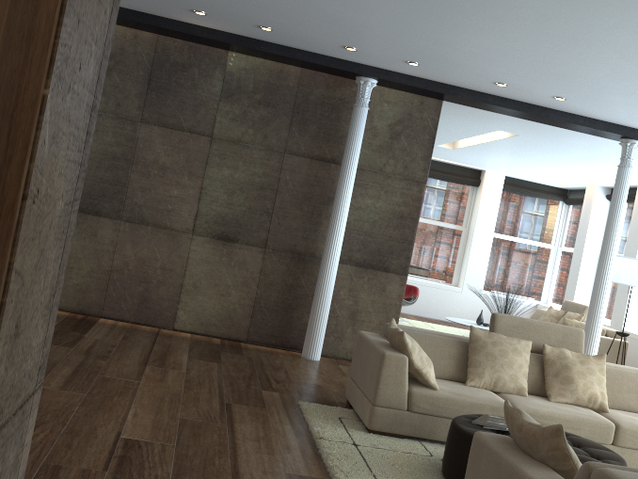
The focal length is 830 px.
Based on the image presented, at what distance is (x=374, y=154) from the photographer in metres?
8.72

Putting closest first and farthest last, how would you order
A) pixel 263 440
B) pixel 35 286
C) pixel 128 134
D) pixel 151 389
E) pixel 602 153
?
pixel 35 286
pixel 263 440
pixel 151 389
pixel 128 134
pixel 602 153

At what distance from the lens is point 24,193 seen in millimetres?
951

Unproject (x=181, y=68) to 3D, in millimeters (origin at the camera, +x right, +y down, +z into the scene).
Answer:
(-1387, -1727, 8433)

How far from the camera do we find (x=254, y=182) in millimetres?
8580

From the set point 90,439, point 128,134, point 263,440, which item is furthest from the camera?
point 128,134

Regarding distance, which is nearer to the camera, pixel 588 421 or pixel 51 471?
pixel 51 471

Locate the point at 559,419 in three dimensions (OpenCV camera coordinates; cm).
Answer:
(170, 127, 587)

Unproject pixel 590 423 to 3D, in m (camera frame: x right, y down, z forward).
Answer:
(1.94, 1.31, 5.91)

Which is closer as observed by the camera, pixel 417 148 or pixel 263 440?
pixel 263 440

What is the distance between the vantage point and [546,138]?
10.6 m

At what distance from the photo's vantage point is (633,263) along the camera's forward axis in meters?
10.7

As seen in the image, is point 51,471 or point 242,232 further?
point 242,232

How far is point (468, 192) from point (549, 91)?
8.57 metres

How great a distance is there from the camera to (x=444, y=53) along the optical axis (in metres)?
7.06

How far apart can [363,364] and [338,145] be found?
10.3ft

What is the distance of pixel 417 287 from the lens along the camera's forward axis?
47.1 feet

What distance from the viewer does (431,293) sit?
52.1 ft

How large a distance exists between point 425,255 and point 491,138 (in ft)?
15.4

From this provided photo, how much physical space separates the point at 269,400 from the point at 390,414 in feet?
3.26

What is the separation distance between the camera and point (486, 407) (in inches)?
228

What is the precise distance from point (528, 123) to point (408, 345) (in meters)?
4.85

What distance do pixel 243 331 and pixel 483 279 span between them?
8.34 metres
